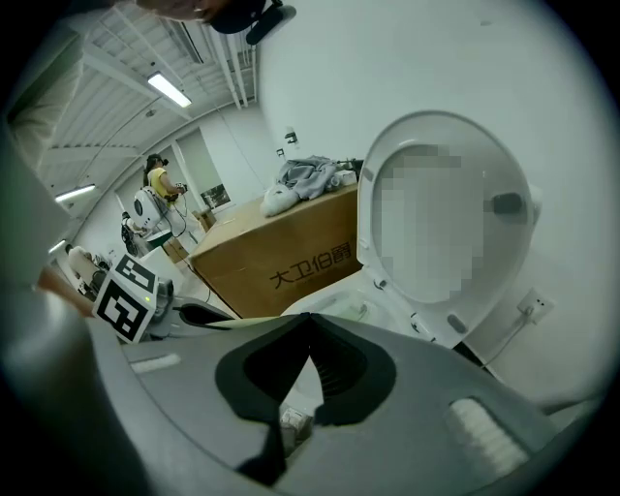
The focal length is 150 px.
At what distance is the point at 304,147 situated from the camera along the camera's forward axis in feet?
3.97

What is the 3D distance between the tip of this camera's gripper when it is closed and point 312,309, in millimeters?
391

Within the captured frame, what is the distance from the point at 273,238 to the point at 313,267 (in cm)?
19.8

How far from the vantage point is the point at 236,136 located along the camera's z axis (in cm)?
258.7

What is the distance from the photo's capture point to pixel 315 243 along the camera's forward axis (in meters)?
0.52

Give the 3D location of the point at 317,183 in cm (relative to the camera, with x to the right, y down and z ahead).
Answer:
(2.8, -22.9, 52.3)

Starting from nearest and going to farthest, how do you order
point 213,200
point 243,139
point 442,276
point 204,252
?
point 442,276 → point 204,252 → point 243,139 → point 213,200

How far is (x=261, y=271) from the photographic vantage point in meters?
0.51

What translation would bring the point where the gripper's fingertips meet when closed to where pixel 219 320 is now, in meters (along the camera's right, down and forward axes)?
(-0.137, 0.068, 0.092)

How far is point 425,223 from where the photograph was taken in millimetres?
212

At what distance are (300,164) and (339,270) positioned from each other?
1.574 ft

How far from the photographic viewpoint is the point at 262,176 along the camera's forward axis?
3.08 metres

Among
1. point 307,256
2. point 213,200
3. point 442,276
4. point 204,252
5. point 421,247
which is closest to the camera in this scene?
point 442,276

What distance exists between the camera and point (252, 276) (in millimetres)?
505

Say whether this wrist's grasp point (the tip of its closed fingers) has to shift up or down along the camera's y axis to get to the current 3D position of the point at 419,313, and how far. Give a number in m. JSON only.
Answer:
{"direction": "down", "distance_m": 0.098}

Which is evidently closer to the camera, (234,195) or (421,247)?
(421,247)

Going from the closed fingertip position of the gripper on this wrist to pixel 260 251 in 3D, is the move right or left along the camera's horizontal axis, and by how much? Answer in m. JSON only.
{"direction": "left", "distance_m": 0.155}

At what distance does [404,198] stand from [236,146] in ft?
12.05

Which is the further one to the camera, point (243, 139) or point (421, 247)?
point (243, 139)

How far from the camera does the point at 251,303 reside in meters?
0.56

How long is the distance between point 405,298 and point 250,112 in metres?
3.97

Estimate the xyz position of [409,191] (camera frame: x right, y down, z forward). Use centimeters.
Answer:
(17.8, -9.6, 22.6)

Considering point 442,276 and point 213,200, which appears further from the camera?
point 213,200

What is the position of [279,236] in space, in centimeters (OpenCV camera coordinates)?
(-9.7, -2.6, 46.3)

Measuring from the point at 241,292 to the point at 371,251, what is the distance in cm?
48.2

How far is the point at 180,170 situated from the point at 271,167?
2246 mm

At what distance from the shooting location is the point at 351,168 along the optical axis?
57.0 cm
